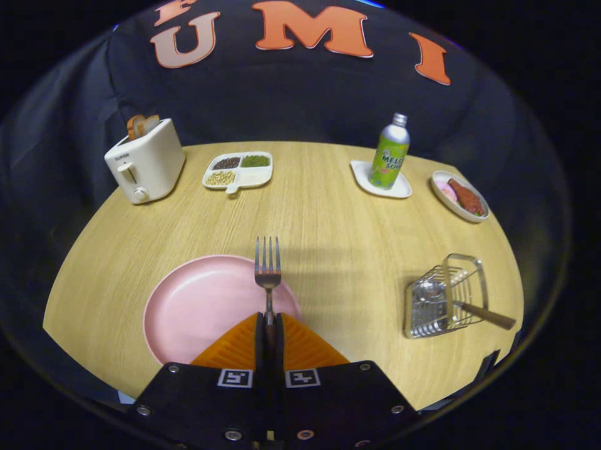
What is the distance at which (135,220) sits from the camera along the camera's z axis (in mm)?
335

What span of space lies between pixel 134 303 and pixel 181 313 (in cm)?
9.3

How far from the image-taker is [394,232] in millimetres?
336

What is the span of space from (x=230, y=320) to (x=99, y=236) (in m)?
0.389

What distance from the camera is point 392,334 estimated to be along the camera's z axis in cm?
20.9

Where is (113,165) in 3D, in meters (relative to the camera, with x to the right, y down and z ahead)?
(-0.352, -0.143, 0.256)

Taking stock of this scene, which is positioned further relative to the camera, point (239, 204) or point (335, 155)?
point (335, 155)

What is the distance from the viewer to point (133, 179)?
0.300 meters

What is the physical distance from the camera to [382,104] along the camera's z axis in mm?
503

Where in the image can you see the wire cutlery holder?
(444,302)

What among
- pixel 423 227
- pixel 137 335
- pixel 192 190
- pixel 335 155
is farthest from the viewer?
pixel 335 155

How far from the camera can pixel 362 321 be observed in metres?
0.225

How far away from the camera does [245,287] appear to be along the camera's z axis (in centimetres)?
24.8

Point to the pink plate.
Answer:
(202, 305)

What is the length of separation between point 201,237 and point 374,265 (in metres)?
0.282

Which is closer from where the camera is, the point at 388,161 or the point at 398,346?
the point at 398,346

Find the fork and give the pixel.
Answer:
(268,269)

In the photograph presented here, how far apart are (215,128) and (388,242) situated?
2.324 ft

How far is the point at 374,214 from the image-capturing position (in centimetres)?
37.1

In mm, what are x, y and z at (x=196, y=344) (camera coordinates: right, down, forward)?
(-120, 167, 184)
